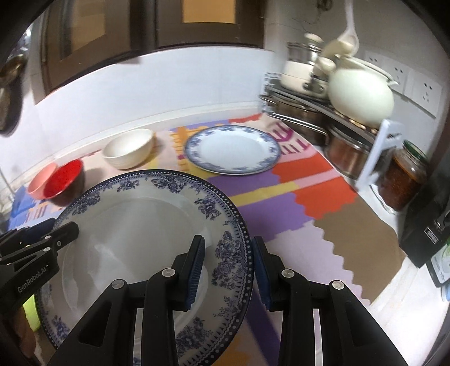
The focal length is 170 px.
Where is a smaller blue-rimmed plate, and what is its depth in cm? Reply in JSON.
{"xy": [232, 149], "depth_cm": 38.8}
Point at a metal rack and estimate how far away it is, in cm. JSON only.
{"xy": [342, 120], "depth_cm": 26.3}
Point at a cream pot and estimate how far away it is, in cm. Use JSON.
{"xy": [361, 97], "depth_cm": 20.0}
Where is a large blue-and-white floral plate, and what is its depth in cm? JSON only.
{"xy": [135, 225], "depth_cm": 14.5}
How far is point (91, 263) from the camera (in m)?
0.115
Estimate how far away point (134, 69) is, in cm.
31.2
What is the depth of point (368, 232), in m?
0.224
